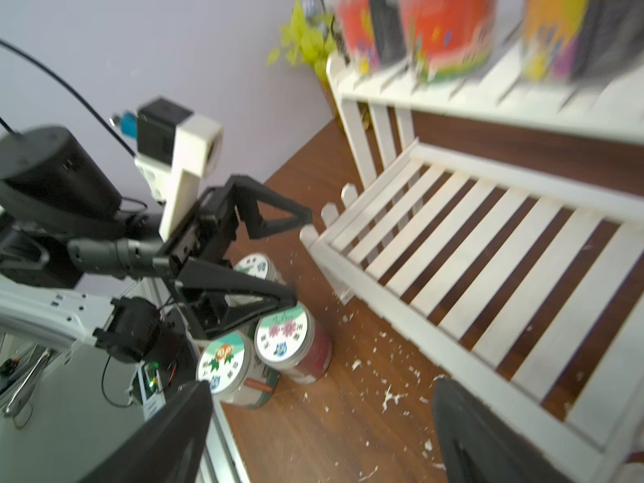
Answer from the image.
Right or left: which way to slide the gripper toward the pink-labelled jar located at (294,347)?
left

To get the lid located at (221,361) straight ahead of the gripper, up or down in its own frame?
down

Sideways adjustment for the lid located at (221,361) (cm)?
13 to the left

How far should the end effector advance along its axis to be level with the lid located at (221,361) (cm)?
21

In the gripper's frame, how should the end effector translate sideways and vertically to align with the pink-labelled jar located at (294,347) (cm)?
3 to the left / 17 down

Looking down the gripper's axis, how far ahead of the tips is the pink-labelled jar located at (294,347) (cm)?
19

